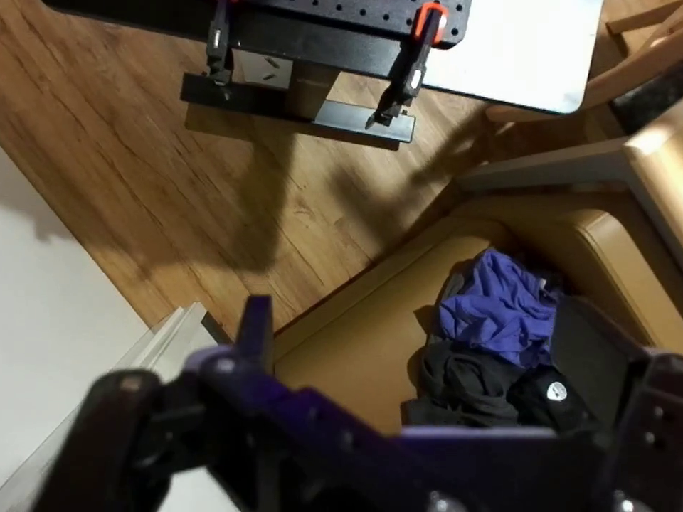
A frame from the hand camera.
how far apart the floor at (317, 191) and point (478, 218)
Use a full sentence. Measured in 3D, the distance from the floor at (317, 191) to point (478, 218) is 45.1 cm.
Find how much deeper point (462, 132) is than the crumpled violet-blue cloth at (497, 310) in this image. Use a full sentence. The range offset of point (462, 132) beyond the crumpled violet-blue cloth at (497, 310) is 51.2 cm.
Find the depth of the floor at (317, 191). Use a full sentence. The depth at the floor at (317, 191) is 137.4 cm.
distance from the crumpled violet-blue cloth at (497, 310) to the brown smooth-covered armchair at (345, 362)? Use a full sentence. Measured in 3D, the distance from the crumpled violet-blue cloth at (497, 310) to the brown smooth-covered armchair at (345, 362) is 29.7 cm.
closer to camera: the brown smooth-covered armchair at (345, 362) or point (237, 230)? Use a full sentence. Between the brown smooth-covered armchair at (345, 362) and point (237, 230), the one closer to the camera is the brown smooth-covered armchair at (345, 362).
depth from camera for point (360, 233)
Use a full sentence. The estimated depth of point (360, 233) from the camera is 140.2 cm.
